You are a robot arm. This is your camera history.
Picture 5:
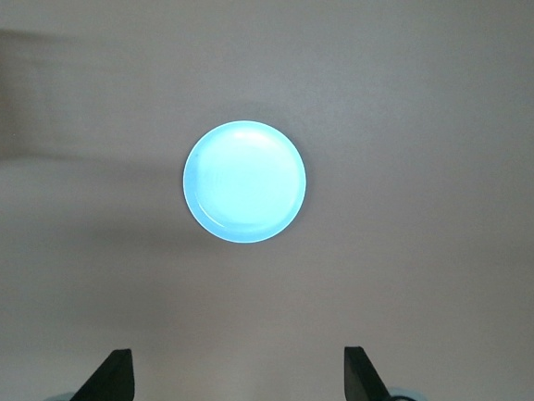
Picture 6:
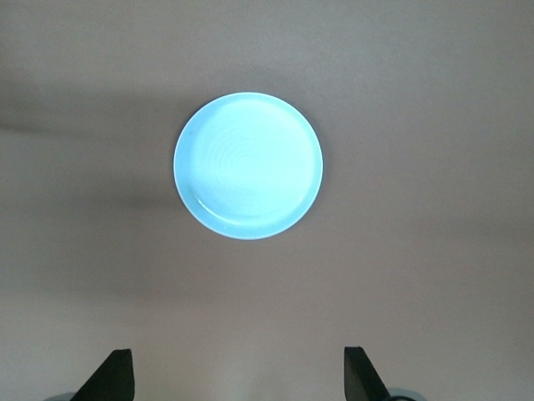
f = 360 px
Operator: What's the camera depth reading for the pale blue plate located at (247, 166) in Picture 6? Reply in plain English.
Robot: It's roughly 0.458 m from the lens.
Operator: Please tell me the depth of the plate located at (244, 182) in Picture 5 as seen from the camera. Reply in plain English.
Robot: Maybe 0.555 m.
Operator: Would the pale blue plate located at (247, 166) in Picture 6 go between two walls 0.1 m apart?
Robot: no
